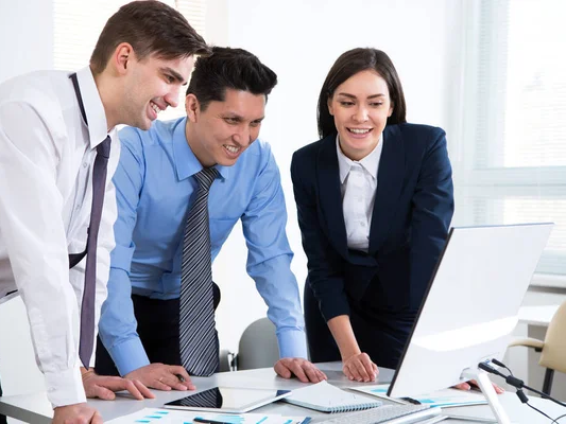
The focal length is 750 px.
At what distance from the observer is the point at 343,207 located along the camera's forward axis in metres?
2.27

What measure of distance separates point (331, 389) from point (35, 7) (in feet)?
7.51

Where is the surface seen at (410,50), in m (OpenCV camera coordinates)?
(0.76, -0.96, 4.49)

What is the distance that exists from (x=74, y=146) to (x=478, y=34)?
3.47 meters

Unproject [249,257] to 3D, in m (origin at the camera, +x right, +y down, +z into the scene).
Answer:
(-0.10, 0.14, 2.31)

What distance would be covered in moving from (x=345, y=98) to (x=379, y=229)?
0.40 m

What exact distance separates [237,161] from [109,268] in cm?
53

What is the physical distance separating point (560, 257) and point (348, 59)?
2.39m

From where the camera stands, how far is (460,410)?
63.3 inches

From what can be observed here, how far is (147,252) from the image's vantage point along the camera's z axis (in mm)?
2241

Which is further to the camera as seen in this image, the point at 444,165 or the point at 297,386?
the point at 444,165

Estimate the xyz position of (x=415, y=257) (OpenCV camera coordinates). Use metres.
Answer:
(0.37, 0.13, 2.10)

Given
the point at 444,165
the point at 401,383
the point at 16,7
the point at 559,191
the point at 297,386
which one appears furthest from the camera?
the point at 559,191

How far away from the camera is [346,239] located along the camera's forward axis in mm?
2241

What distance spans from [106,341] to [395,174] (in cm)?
94

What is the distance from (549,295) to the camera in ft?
13.4

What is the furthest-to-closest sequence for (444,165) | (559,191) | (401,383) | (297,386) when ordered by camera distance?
(559,191)
(444,165)
(297,386)
(401,383)

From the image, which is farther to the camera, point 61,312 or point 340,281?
point 340,281

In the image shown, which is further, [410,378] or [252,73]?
[252,73]

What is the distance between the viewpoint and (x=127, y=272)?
204 centimetres

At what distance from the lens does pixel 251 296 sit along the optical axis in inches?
154

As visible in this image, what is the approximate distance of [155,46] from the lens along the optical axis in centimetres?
162

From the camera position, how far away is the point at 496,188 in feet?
14.5
